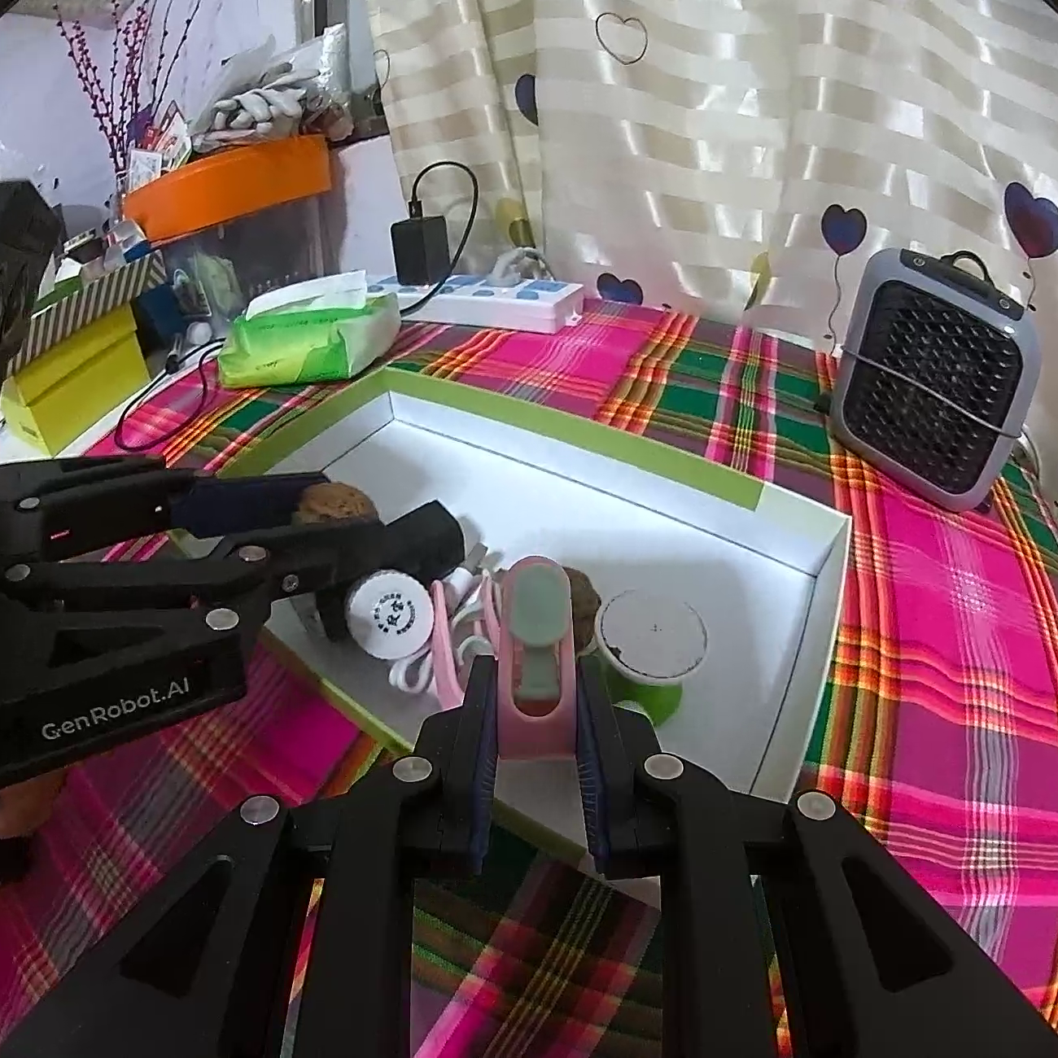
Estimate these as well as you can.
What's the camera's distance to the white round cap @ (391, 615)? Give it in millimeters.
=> The camera is separated from the white round cap @ (391, 615) by 146 millimeters.
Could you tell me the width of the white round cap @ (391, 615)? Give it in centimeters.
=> In reality, the white round cap @ (391, 615) is 2.7 centimeters wide.
